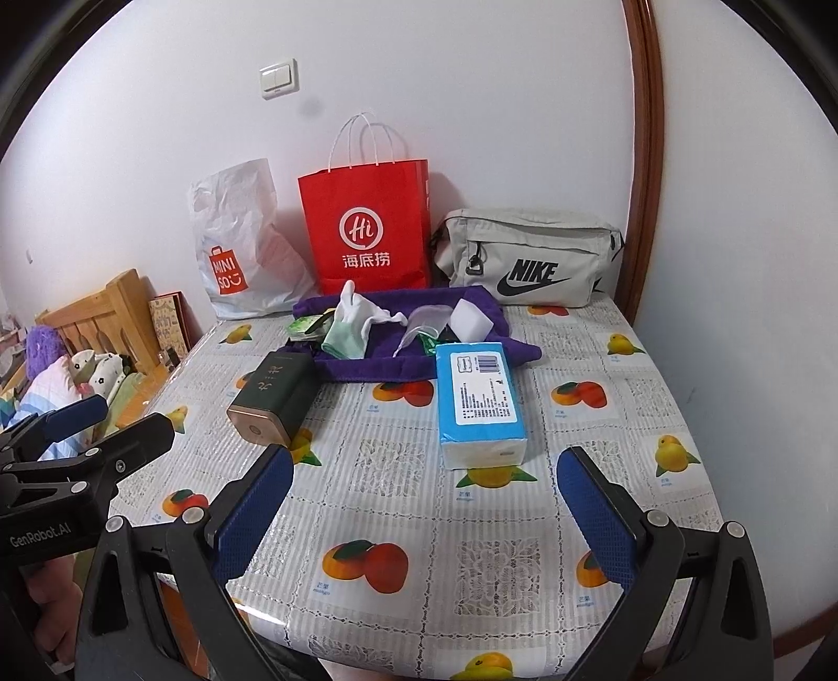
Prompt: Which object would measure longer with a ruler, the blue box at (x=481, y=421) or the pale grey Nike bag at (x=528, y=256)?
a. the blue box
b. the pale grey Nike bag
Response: b. the pale grey Nike bag

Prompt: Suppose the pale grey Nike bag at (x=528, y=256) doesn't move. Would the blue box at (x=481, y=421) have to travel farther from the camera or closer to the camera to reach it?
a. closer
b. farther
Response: b. farther

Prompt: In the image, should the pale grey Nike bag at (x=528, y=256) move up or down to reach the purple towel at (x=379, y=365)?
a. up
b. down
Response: b. down

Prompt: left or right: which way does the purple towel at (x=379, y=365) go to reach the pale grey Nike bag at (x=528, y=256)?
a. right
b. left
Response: a. right

